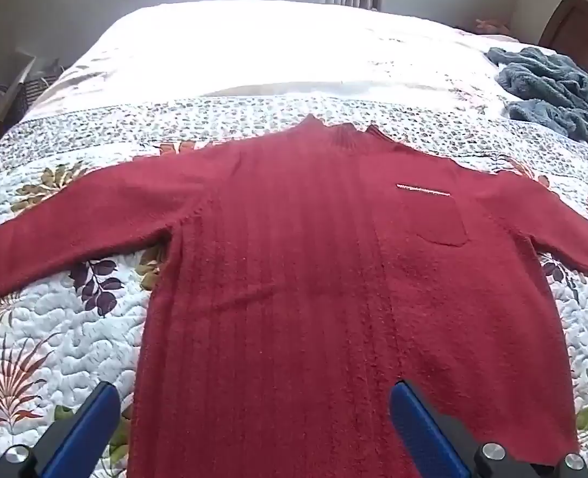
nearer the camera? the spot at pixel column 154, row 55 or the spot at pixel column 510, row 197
The spot at pixel column 510, row 197 is in front.

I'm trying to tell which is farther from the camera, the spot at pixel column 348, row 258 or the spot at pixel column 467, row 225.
The spot at pixel column 467, row 225 is farther.

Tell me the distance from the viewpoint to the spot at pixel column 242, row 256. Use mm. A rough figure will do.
Roughly 334mm from the viewpoint.

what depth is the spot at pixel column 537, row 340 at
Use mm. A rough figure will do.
I'd estimate 303mm.

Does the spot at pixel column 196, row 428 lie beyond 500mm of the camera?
No

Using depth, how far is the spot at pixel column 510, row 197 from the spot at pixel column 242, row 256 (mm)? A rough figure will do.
Estimated: 415mm.

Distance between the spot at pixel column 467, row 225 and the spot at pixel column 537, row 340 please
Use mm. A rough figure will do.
approx 174mm

